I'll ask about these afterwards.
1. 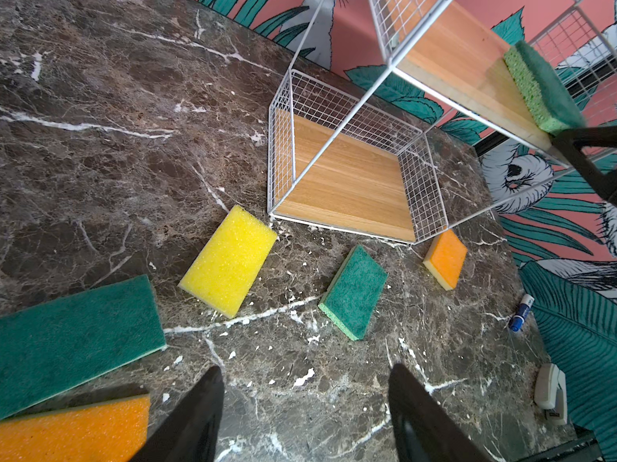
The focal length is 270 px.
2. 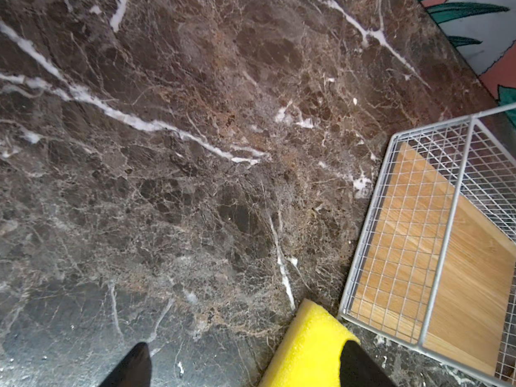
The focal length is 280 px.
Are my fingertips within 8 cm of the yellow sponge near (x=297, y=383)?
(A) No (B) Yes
(A)
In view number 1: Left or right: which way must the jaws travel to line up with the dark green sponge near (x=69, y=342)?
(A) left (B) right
(A)
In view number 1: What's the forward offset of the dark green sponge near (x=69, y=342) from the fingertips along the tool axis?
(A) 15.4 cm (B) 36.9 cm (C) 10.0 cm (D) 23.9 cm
(C)
